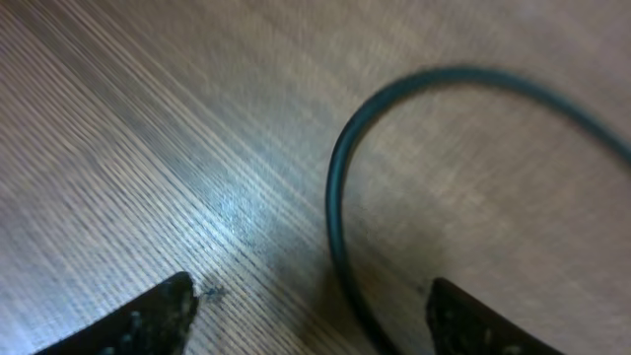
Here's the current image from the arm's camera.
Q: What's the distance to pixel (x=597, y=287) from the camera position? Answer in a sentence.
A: The camera is 125 mm from pixel (x=597, y=287).
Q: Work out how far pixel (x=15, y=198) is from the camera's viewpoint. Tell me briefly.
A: Approximately 117 mm.
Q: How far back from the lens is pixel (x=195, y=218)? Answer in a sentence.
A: It's about 119 mm away.
